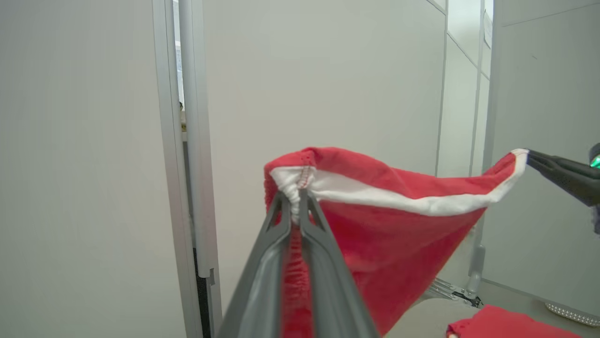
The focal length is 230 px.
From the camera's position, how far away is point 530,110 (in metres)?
0.669

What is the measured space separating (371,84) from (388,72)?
7.4 centimetres

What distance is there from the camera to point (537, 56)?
638 millimetres

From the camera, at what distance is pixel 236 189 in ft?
1.370

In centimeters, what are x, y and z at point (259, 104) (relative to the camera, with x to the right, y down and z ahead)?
(-6.8, -13.0, 39.7)

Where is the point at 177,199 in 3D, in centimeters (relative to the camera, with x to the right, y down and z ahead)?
(-20.2, 3.3, 38.0)

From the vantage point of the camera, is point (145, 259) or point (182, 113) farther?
point (145, 259)

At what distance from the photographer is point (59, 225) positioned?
0.310 metres

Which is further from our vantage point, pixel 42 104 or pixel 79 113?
pixel 79 113

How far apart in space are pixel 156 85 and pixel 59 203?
0.216 metres

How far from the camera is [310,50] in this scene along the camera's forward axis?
0.434 metres

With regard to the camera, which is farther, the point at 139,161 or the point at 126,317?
the point at 126,317

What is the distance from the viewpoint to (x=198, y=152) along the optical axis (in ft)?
1.171

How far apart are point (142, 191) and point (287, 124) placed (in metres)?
0.267

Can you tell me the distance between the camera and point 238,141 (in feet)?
1.278

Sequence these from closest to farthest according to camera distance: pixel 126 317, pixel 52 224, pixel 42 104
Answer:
pixel 42 104 → pixel 52 224 → pixel 126 317

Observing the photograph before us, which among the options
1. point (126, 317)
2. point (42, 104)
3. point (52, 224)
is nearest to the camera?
point (42, 104)

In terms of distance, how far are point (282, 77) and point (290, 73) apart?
0.019 metres

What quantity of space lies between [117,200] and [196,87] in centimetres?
21.2

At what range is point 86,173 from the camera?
1.048 feet

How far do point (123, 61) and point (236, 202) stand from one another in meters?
0.272

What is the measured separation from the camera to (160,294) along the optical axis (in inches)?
16.25

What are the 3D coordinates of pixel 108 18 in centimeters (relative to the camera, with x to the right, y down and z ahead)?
(-26.2, -22.3, 30.1)
